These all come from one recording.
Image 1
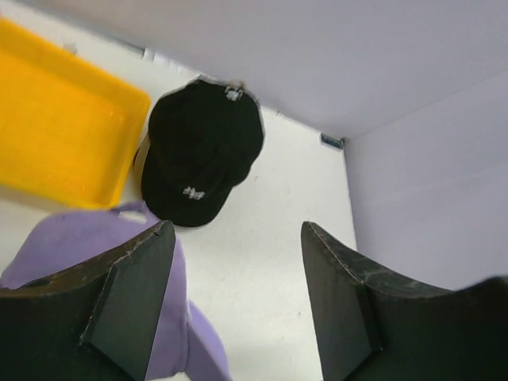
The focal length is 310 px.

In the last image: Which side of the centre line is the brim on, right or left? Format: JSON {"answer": "left"}
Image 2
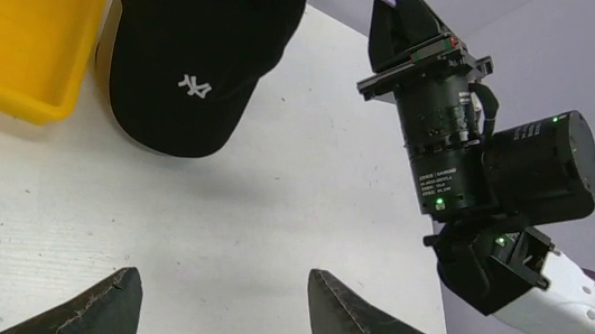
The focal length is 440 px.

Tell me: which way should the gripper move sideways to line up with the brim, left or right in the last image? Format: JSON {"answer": "left"}
